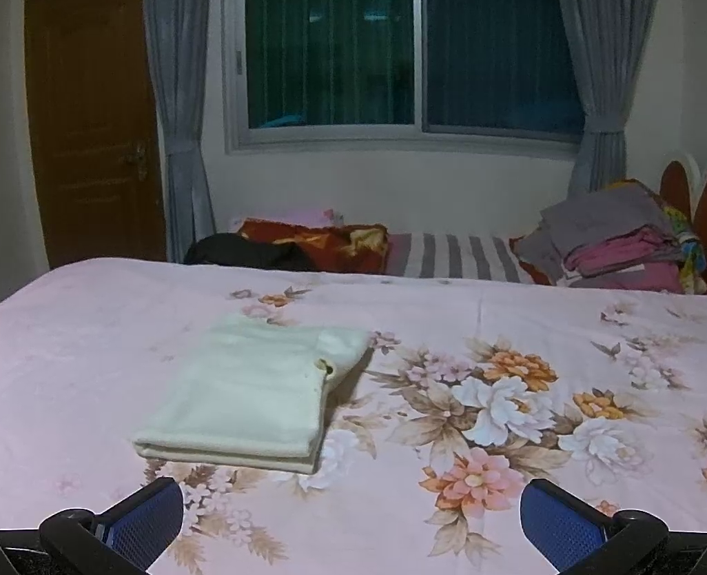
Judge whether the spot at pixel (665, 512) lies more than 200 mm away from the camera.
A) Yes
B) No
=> A
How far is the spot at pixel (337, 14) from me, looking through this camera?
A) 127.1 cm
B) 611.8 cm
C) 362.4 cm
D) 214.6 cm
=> D
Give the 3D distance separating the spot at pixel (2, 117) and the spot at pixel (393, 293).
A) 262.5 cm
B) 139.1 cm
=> A
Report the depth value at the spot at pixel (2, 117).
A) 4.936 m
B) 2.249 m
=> B
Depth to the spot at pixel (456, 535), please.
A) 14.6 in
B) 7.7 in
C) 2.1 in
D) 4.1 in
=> A
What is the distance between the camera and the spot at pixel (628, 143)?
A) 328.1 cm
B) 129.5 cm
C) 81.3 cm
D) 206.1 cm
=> D
